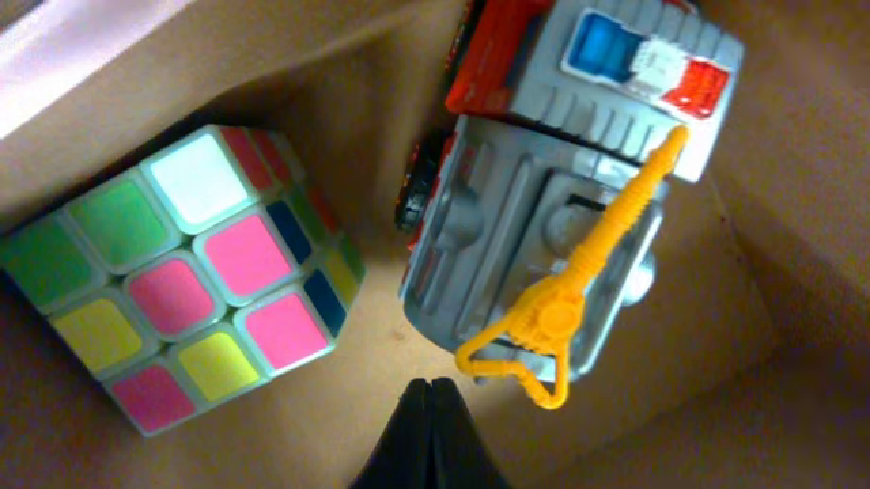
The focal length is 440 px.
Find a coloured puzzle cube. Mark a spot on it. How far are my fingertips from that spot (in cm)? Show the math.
Where the fingertips would meet: at (432, 401), depth ≈ 9.5 cm
Coloured puzzle cube: at (188, 272), depth ≈ 9.5 cm
Forward = object depth − fingertip depth = 9.5 − 9.5 = 0.0 cm
Right of the fingertips ≈ -5.2 cm
Down from the fingertips ≈ -2.8 cm
Distance = √(forward² + right² + down²) = √(0.0² + (-5.2)² + (-2.8)²) = 5.9 cm
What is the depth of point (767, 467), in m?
0.14
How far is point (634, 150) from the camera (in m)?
0.08
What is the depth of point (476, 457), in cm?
6.1
